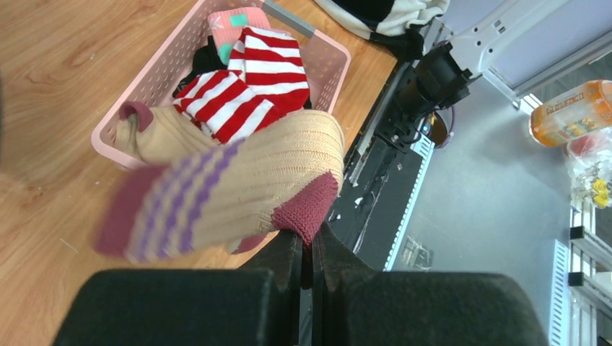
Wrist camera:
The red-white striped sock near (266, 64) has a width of 4.3 inches.
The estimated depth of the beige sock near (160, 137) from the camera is 14.0 inches.
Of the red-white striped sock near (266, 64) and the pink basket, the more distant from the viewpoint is the pink basket.
